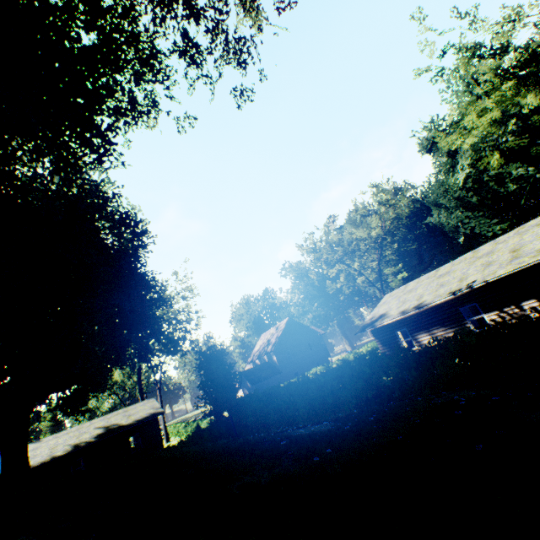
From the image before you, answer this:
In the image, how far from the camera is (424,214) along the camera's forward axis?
66125 millimetres

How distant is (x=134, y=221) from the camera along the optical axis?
70.6ft

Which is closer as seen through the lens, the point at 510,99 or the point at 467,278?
the point at 467,278

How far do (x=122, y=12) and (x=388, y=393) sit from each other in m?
19.9

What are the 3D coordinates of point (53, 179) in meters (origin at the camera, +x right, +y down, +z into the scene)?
(-10.88, -4.56, 13.58)

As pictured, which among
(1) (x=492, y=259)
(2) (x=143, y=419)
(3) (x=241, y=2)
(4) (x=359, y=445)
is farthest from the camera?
(2) (x=143, y=419)

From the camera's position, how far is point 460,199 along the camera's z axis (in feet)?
157

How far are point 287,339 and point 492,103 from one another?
3838cm

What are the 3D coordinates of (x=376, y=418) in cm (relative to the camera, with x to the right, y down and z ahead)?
(184, 255, 465)

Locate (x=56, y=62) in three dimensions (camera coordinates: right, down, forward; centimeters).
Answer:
(-800, -778, 1009)

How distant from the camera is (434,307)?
58.9 ft

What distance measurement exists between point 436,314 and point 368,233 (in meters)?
22.4

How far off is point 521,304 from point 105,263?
25932 millimetres

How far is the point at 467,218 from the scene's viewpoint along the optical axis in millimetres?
56250

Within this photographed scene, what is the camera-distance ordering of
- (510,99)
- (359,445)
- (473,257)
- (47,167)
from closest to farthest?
1. (359,445)
2. (47,167)
3. (473,257)
4. (510,99)

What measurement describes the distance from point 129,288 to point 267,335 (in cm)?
3666

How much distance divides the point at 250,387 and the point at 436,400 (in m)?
38.8

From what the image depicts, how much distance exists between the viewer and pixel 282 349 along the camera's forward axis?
148ft

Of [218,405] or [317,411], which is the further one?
[218,405]

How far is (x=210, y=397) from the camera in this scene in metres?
22.2

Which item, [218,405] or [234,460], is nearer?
[234,460]

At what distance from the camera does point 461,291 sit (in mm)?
15422

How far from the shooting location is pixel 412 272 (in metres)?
68.2
